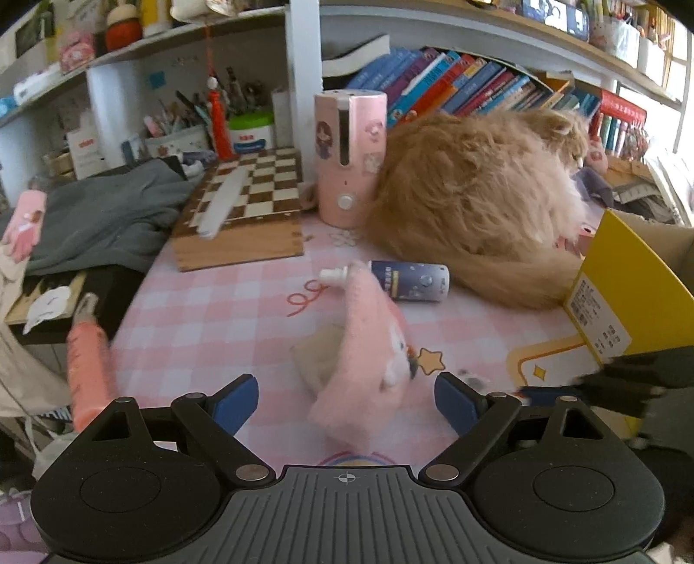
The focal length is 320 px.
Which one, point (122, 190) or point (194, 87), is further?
point (194, 87)

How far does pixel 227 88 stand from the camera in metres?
0.54

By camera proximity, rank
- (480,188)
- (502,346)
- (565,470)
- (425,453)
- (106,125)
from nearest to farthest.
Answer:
(565,470)
(425,453)
(502,346)
(480,188)
(106,125)

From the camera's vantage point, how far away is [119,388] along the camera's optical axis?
0.22 m

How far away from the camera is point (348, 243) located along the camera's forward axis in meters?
0.36

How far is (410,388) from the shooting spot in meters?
0.23

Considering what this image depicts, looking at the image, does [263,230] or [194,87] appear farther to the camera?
[194,87]

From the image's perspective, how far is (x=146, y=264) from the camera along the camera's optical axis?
0.34 meters

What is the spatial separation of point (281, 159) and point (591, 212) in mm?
559

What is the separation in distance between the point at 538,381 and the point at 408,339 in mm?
115

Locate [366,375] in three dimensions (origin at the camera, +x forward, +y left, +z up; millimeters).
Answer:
(177, -9, -43)

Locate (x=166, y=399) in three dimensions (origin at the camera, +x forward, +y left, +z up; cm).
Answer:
(21.5, 14.1, -7.8)

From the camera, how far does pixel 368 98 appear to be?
0.29m

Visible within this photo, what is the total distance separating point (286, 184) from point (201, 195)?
113 mm

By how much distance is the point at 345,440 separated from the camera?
175mm

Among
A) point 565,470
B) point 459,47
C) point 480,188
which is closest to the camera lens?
point 565,470

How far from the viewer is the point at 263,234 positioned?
321mm

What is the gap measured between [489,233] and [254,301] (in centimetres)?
22.6

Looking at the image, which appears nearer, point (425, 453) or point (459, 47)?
point (425, 453)

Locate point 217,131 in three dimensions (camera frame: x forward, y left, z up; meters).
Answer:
(0.426, 0.205, 0.260)

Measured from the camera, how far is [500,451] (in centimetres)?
7.2

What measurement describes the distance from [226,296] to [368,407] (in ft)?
0.62

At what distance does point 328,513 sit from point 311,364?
16.4 cm
